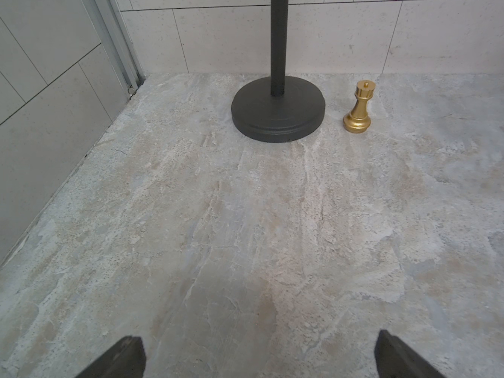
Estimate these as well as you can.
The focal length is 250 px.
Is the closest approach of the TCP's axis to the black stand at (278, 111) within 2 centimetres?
No
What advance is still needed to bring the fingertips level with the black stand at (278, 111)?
226 millimetres
